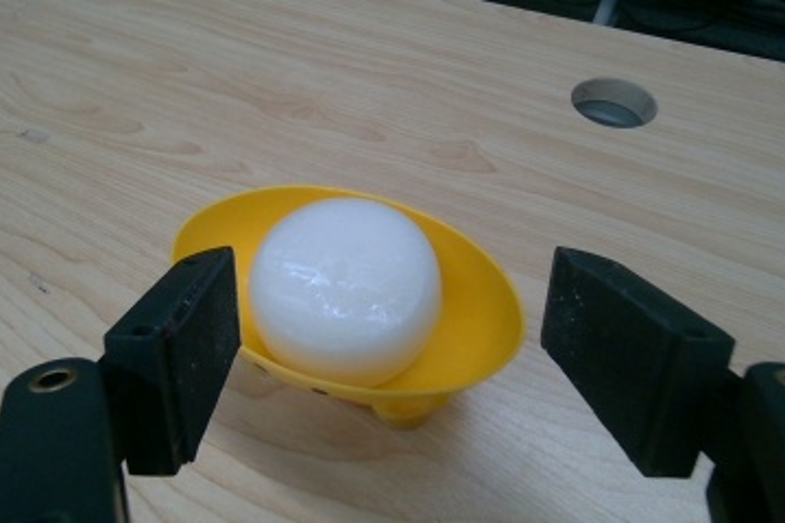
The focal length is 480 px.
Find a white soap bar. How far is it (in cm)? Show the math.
Location: (345, 271)
Opposite edges: (249, 292), (439, 292)
Span in the image = 439 - 249 = 190 px
Real span: about 6.2 cm
Distance = focal length * real span / span in the image = 480 * 6.2 / 190 = 15.7 cm
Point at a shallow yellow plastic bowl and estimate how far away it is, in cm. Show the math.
Location: (476, 336)
Opposite edges: (181, 226), (506, 359)
Span in the image = sqrt((506 - 181)^2 + (359 - 226)^2) = 351 px
Real span: about 12.5 cm
Distance = focal length * real span / span in the image = 480 * 12.5 / 351 = 17.1 cm
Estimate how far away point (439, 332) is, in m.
0.173
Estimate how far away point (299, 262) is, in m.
0.155
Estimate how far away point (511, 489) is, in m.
0.171
